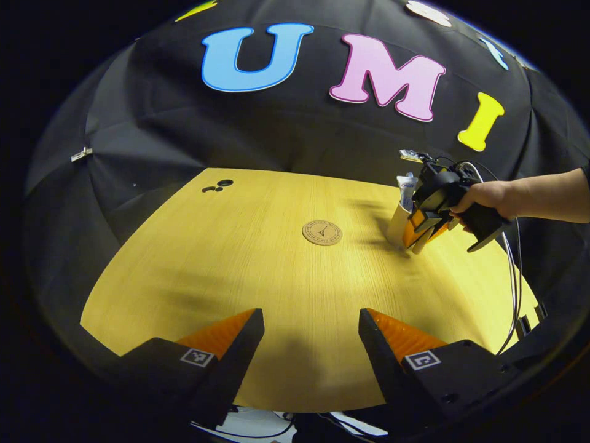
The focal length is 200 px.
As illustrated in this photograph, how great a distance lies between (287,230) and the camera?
0.44m

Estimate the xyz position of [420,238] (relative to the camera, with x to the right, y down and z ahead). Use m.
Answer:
(0.255, 0.038, 0.343)

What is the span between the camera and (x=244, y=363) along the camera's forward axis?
0.290 feet

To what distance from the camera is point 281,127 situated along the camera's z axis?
0.55 meters

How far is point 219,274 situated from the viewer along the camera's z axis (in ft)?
1.05

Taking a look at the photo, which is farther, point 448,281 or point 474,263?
point 474,263

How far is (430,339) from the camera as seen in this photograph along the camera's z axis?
7.7 cm

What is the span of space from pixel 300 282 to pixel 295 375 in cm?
17.7

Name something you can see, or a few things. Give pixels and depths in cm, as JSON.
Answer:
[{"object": "coaster", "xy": [322, 232], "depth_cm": 44.0}]

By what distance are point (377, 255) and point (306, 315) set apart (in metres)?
0.21

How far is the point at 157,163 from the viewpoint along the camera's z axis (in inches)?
21.54

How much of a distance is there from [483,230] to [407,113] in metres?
0.50

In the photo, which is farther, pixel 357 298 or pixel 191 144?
pixel 191 144

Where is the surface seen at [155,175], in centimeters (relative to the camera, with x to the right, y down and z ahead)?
(-51.3, -18.9, 56.6)

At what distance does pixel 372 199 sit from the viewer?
600 mm

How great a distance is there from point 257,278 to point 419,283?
1.027 ft

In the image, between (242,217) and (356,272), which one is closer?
(356,272)

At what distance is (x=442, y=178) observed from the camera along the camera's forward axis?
0.713ft
